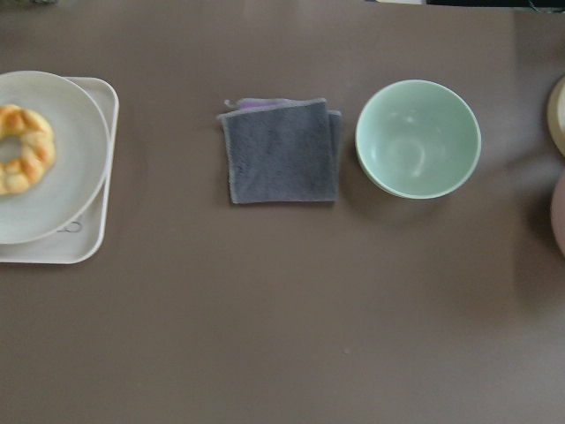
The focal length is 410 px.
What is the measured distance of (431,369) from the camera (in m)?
0.446

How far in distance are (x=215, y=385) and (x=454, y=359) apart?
0.262m

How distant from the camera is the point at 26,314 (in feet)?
1.475

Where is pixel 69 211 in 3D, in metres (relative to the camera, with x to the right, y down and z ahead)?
(-0.244, 0.001, 0.464)

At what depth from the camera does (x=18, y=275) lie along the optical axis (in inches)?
17.97

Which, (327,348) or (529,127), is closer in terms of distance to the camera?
(327,348)

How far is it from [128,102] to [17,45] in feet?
0.532

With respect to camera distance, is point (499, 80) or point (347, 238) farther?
point (499, 80)

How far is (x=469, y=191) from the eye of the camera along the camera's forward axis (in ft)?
1.581

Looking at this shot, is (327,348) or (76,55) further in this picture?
(76,55)

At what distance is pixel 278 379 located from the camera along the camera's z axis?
1.452 ft

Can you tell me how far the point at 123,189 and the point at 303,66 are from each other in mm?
264

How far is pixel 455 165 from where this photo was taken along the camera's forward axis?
474mm

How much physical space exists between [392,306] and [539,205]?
0.215 meters

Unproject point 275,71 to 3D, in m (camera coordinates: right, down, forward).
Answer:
(-0.010, -0.174, 0.508)

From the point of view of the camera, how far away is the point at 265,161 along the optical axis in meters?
0.480

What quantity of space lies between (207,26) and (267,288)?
336 millimetres

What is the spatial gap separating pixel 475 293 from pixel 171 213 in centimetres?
35.8

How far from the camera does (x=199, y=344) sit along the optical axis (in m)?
0.448

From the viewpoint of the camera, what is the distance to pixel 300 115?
490 millimetres

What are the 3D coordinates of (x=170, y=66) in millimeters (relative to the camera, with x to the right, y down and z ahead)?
(-139, -178, 505)
